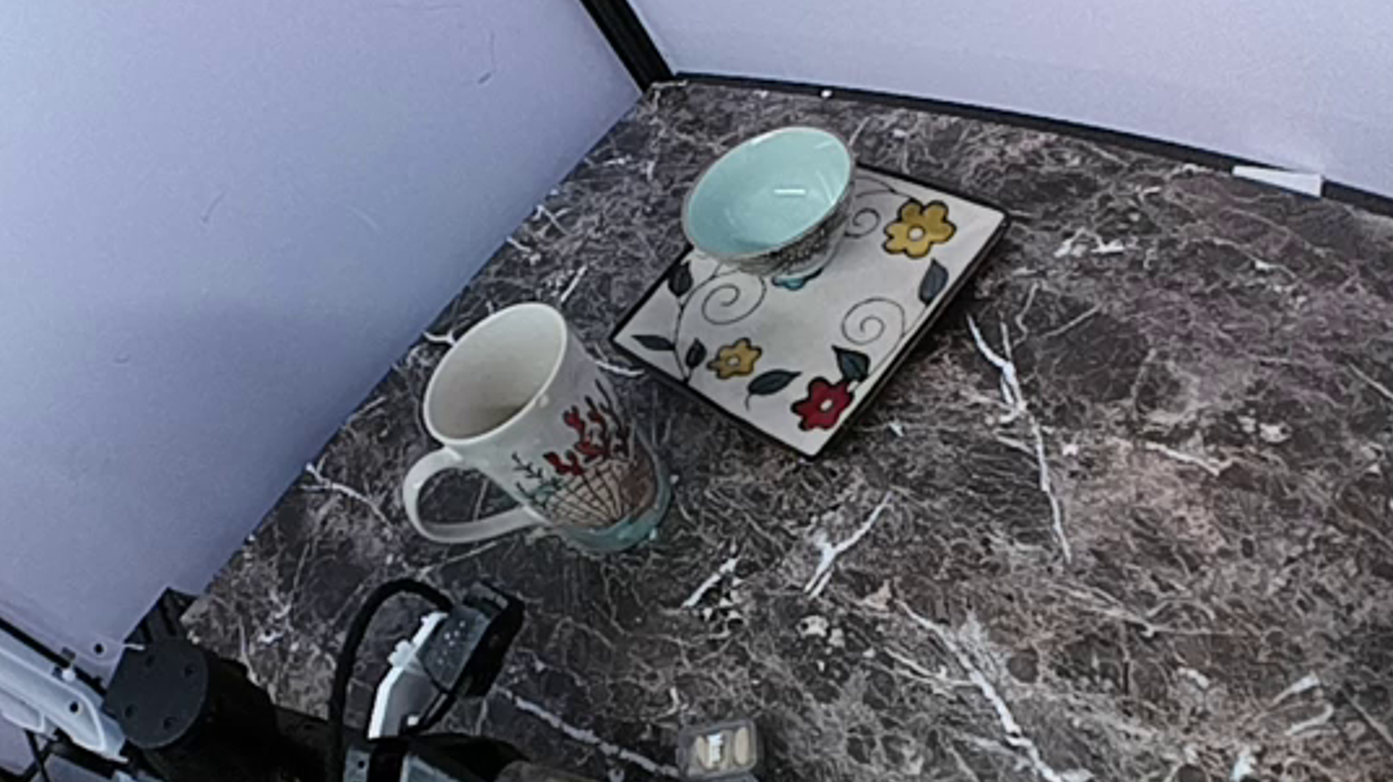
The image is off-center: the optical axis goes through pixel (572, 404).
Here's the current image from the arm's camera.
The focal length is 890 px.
Give the mug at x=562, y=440's coordinates in the camera frame, in cm, with axes x forward, y right, z down. 45.4, -0.4, 1.8
